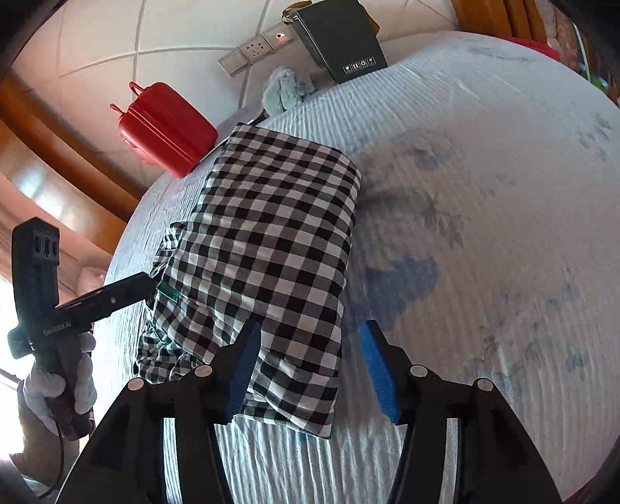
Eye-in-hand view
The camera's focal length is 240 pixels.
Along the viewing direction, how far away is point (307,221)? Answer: 0.168 m
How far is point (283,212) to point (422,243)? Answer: 0.109 m
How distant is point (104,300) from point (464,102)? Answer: 0.426 m
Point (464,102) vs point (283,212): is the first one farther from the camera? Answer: Yes
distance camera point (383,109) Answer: 0.269 m
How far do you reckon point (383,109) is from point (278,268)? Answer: 0.270 m
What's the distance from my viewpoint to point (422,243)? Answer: 0.170 m
